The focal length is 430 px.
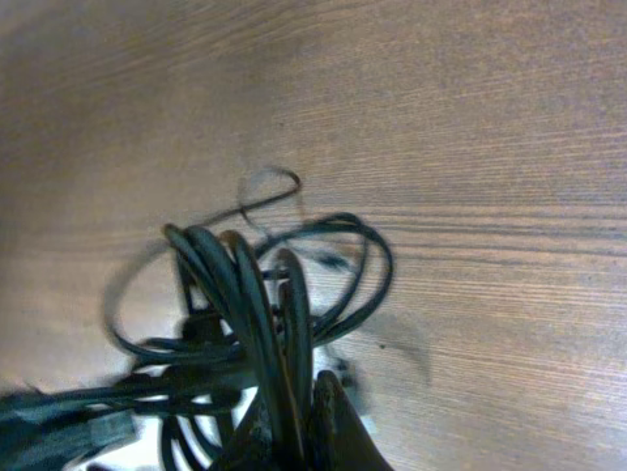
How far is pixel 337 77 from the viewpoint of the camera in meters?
0.30

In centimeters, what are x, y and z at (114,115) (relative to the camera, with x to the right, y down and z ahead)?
(-20.2, -12.1, 42.5)

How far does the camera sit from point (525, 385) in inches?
10.83

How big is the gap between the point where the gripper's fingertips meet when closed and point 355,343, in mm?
248

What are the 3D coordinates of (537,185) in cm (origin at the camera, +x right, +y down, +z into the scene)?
(13.1, -2.9, 24.8)

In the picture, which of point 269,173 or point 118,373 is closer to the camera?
point 269,173

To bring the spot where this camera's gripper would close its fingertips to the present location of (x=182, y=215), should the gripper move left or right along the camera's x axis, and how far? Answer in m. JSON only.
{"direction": "left", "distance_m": 0.125}

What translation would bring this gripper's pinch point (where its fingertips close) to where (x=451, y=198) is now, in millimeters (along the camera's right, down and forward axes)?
(90, -59, 179)

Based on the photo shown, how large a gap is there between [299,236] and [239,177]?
0.07 m

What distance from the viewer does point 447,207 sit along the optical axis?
277mm

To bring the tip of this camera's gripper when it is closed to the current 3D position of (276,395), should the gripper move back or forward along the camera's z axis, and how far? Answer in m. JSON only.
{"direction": "back", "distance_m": 0.018}

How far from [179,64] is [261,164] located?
120mm

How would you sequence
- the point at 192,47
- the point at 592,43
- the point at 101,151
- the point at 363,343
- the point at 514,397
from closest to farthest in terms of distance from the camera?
the point at 592,43 → the point at 514,397 → the point at 363,343 → the point at 192,47 → the point at 101,151

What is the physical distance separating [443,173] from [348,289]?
114mm

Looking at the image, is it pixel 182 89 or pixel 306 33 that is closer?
pixel 306 33

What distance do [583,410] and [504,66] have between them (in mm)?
213

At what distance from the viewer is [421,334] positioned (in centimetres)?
30.5

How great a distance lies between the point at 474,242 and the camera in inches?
10.74

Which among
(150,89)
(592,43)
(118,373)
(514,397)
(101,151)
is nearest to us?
(592,43)

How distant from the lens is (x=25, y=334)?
63.6 cm

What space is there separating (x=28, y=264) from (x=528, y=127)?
0.63 m

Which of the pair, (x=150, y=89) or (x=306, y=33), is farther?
(x=150, y=89)

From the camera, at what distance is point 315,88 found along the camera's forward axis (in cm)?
30.6

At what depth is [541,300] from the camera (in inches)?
10.22

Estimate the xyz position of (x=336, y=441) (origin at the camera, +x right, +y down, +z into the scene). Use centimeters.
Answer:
(0.3, 3.0, 6.2)

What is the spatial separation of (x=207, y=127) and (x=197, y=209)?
0.08 metres

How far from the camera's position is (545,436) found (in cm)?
27.6
